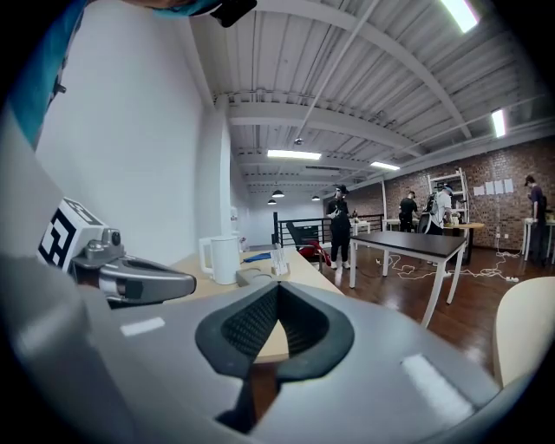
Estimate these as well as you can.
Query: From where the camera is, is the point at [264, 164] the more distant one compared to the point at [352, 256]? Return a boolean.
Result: true
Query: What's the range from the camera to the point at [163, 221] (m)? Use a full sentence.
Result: The depth of the point at [163, 221] is 0.75 m.
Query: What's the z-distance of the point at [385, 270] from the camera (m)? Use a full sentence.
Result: From the lens, the point at [385, 270] is about 1.67 m away.
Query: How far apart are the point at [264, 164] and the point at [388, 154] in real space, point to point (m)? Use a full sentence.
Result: The segment joining the point at [264, 164] and the point at [388, 154] has a length of 3.97 m.
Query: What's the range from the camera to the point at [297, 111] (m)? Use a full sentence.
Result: Seen from the camera, the point at [297, 111] lies at a depth of 1.81 m.
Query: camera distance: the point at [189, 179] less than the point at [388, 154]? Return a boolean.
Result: true
